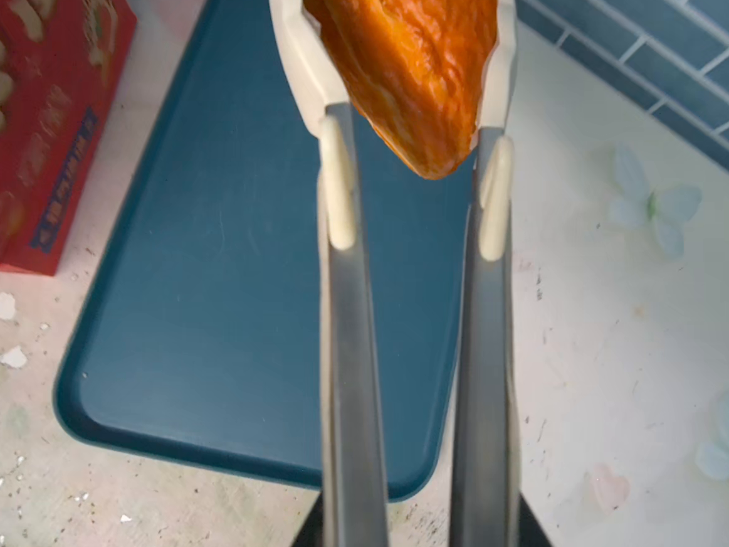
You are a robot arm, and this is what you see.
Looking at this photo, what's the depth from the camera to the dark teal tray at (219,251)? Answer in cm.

Maybe 34.4 cm.

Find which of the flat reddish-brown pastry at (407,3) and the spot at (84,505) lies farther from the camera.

The spot at (84,505) is the farther one.

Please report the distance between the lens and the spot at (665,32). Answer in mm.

About 350 mm from the camera.

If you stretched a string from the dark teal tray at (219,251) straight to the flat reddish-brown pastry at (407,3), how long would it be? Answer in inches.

About 10.4 in.

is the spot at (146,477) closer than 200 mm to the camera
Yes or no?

No

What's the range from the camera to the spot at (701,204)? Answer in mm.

Roughly 398 mm from the viewpoint.

